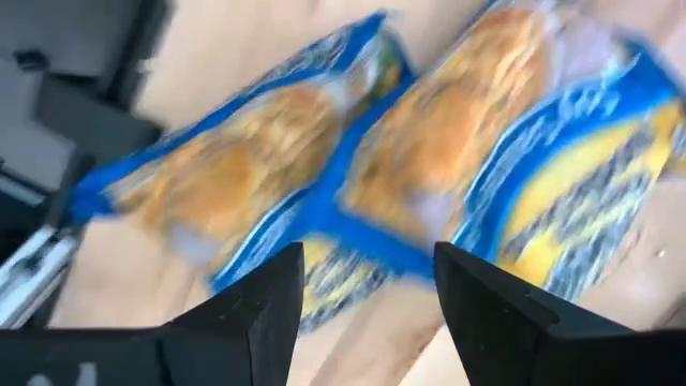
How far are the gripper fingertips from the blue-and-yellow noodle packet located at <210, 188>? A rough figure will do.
7 cm
